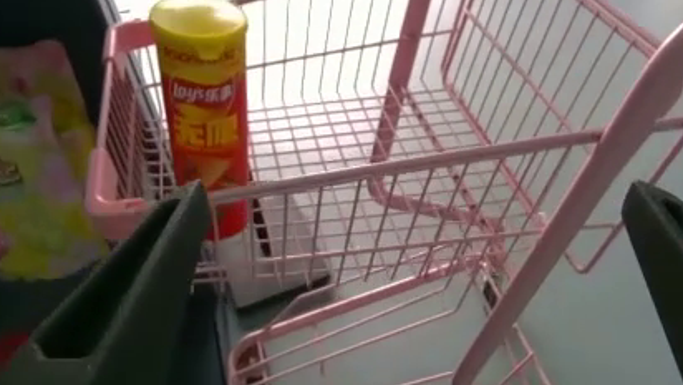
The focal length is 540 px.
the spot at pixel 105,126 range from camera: 462 millimeters
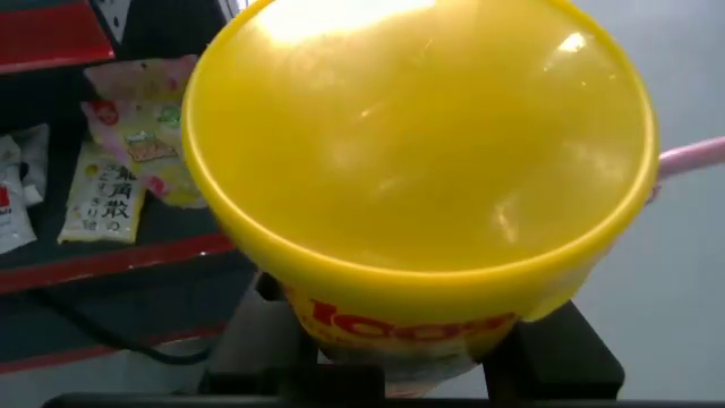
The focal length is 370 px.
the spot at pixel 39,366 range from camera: 998 millimeters
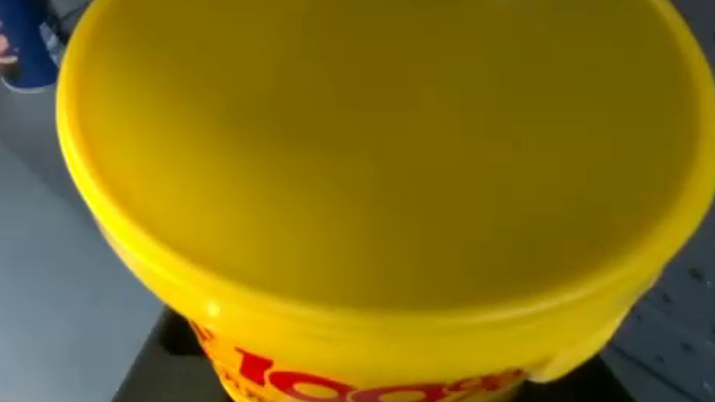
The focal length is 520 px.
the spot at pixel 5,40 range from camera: 352 millimeters
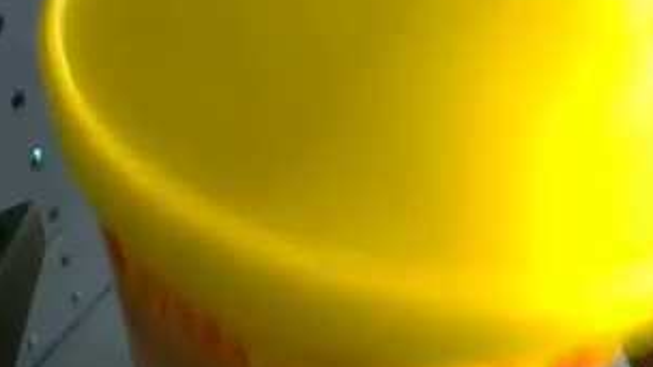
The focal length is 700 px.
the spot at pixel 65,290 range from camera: 267 millimeters
